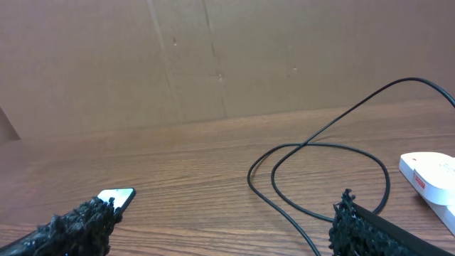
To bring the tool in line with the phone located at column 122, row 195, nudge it left.
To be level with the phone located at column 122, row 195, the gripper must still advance 259 millimetres.
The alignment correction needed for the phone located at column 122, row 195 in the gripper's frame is 191 millimetres left and 218 millimetres down.
